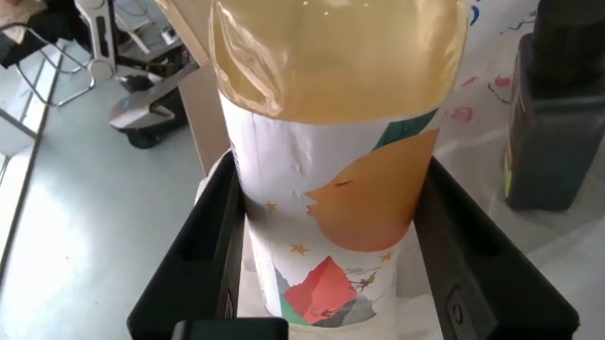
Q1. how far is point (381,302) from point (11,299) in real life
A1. 188.9 cm

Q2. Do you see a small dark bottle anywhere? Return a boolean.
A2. True

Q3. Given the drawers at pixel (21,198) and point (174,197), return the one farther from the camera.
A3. I can't see the drawers here.

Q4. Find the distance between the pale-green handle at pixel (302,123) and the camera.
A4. I can't see the pale-green handle here.

